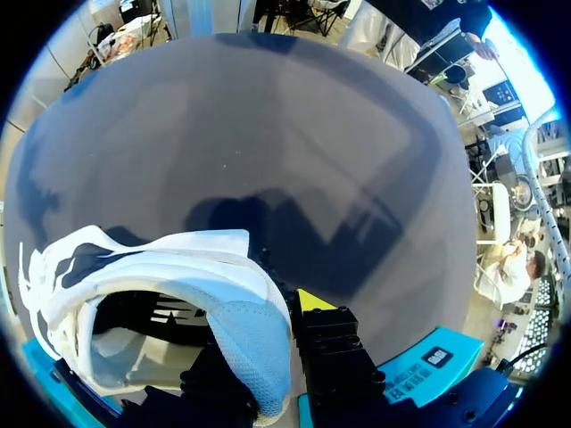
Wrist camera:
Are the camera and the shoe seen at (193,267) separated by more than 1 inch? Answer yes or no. yes
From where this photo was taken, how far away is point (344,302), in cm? ~22.2 centimeters
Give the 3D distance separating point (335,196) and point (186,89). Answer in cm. ~25.6 centimeters
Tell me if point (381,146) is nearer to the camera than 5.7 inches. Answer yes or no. no
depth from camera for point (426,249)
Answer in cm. ~26.5 centimeters
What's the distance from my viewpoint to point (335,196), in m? ~0.228 meters
